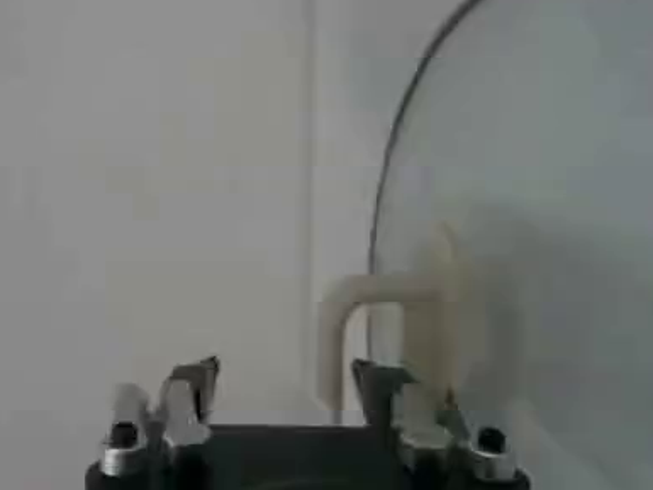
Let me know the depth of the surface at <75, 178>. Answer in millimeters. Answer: About 492 millimeters.
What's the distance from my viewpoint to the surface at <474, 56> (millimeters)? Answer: Its depth is about 219 millimeters.
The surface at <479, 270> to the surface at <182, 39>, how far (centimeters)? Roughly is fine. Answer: approx 37 centimeters
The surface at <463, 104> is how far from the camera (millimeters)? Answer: It's about 229 millimeters away.
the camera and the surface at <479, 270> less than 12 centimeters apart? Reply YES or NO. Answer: NO
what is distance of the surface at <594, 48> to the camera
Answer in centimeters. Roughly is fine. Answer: Depth: 16 centimeters.
